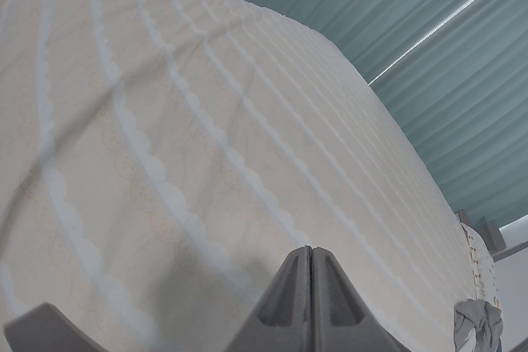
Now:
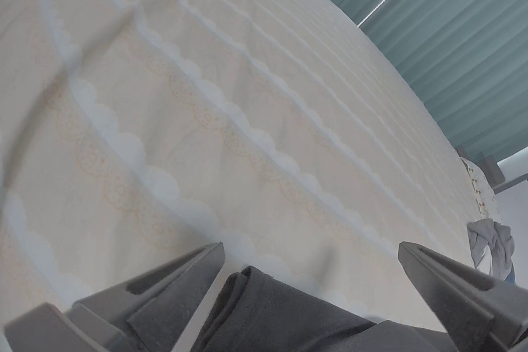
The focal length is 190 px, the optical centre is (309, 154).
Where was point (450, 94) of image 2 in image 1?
[456, 157]
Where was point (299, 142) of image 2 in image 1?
[259, 253]
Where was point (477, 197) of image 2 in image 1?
[474, 268]
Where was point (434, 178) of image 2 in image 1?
[423, 262]
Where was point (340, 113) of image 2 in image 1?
[320, 208]
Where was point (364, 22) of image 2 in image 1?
[377, 79]
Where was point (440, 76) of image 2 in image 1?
[447, 139]
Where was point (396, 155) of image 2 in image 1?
[379, 247]
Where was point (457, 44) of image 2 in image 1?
[467, 108]
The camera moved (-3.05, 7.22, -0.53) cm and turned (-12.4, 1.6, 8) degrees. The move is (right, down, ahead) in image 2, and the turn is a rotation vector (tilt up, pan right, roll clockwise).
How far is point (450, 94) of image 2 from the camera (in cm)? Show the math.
Match in image 1: (456, 157)
Lens distortion: too large to triangulate
Depth by eye ≈ 123.4 cm
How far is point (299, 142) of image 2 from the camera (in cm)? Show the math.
Match in image 1: (259, 253)
Lens distortion: too large to triangulate
Depth by eye ≈ 17.9 cm
